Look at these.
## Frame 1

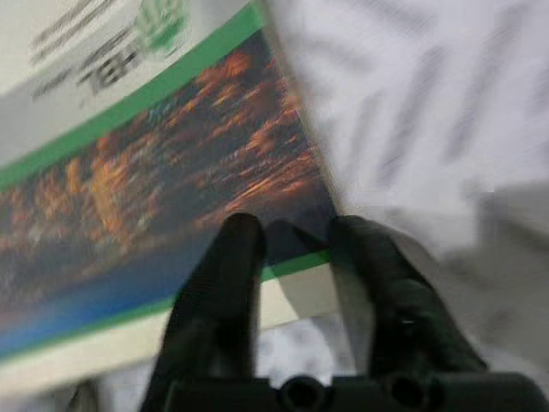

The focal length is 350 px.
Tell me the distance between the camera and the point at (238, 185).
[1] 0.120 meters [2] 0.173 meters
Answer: [1] 0.120 meters
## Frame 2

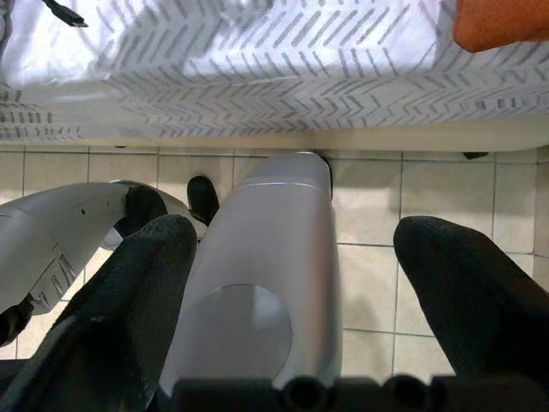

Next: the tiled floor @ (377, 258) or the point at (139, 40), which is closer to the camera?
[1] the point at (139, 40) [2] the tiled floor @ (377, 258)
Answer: [1] the point at (139, 40)
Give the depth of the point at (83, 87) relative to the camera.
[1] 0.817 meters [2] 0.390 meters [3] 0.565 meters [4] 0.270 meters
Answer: [2] 0.390 meters
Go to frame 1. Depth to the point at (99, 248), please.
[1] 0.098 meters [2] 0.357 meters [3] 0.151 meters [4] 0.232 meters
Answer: [3] 0.151 meters
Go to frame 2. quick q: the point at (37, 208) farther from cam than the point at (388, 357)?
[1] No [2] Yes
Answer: [1] No
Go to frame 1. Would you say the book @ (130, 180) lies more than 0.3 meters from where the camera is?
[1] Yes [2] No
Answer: [2] No
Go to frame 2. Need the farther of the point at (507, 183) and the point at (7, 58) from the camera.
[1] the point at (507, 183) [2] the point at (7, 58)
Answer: [1] the point at (507, 183)
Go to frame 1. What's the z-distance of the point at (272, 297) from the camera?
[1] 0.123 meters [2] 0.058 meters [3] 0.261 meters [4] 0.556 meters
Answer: [1] 0.123 meters
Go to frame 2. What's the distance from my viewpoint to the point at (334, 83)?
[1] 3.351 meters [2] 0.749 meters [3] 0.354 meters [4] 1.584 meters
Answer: [3] 0.354 meters
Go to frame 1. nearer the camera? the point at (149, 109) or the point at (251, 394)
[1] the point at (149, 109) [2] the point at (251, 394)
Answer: [2] the point at (251, 394)
